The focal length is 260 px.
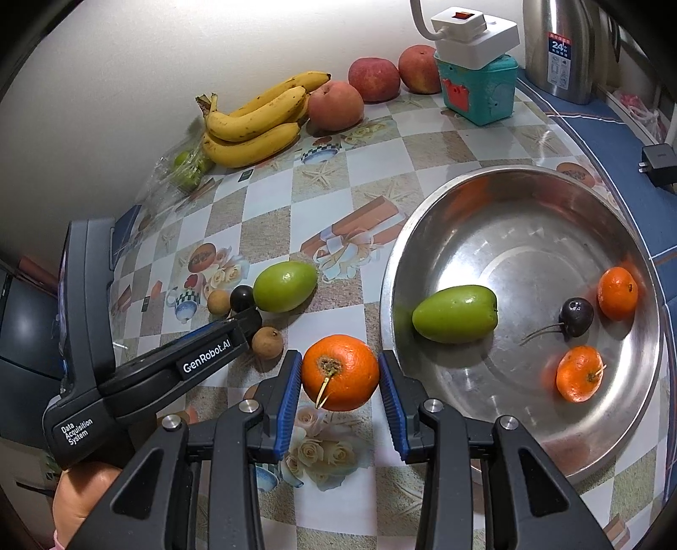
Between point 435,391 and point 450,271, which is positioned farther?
point 450,271

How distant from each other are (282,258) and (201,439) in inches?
7.84

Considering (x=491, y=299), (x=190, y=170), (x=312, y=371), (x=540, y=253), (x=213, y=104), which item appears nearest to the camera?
(x=312, y=371)

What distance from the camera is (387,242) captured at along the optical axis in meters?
0.21

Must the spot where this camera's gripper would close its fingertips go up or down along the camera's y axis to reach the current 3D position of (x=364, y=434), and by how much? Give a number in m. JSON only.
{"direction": "down", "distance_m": 0.065}

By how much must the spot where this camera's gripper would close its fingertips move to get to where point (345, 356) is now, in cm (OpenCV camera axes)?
(0.2, -0.9, -2.1)

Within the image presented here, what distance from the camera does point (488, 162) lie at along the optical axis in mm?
202

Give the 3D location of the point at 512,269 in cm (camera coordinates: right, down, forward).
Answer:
(13.4, -1.6, 16.5)

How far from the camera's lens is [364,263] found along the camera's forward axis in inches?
8.34

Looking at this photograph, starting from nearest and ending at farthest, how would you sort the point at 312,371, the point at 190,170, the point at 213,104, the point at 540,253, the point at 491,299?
the point at 312,371, the point at 491,299, the point at 540,253, the point at 213,104, the point at 190,170

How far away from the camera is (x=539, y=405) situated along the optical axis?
0.12 meters

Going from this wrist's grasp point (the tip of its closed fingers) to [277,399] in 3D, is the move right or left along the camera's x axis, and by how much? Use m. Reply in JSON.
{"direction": "left", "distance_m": 0.021}

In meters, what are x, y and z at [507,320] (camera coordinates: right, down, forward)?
(0.121, 0.021, 0.155)

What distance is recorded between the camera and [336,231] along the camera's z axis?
0.767ft

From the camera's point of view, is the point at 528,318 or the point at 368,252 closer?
the point at 528,318

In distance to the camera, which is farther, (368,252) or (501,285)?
(368,252)

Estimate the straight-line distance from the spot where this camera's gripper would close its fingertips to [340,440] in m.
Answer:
0.08

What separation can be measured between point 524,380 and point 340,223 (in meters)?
0.20

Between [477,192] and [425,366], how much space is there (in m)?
0.14

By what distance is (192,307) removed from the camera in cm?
27.0

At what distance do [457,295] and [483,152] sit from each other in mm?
177

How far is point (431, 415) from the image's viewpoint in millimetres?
71

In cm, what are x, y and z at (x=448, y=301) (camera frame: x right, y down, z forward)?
(6.6, 0.6, 14.5)

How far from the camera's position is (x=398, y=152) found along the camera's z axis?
0.24m

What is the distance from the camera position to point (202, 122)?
1.239ft

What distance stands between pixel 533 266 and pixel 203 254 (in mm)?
351

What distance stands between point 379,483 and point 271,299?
0.16m
